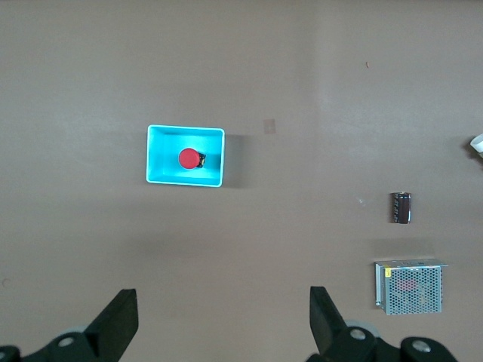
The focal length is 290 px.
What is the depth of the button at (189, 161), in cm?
53.6
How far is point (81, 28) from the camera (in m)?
0.597
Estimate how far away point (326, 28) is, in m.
0.575
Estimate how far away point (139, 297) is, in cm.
64.4
